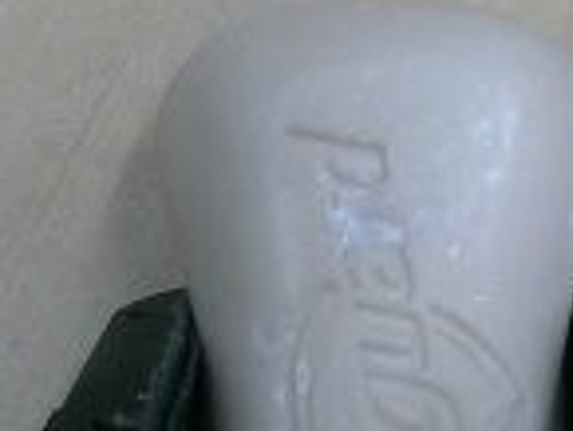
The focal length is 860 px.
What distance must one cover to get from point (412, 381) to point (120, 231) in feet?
0.196

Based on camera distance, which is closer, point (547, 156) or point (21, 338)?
point (547, 156)

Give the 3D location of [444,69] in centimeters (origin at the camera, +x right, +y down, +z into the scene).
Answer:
(1.4, -1.3, 7.8)

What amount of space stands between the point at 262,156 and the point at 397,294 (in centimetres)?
1.7

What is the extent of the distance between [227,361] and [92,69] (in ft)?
0.206

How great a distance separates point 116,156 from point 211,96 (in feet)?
0.144

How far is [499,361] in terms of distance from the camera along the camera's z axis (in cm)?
7.3

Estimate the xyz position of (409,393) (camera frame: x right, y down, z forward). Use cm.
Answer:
(1.0, 1.5, 7.1)

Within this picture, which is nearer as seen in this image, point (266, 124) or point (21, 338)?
point (266, 124)

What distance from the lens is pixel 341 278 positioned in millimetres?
73

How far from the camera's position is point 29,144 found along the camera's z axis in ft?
0.401

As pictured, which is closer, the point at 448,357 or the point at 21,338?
the point at 448,357

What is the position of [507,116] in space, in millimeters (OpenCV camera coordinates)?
(20, -9, 77)

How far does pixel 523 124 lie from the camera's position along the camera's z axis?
78 mm

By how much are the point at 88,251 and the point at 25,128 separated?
0.066ft

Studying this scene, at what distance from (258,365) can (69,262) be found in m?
0.053

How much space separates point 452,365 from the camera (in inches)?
2.82

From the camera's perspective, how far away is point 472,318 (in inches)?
2.88

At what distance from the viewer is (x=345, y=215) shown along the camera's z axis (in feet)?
0.245

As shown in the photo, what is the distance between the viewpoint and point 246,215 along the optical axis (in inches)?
3.00

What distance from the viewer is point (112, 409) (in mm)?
70
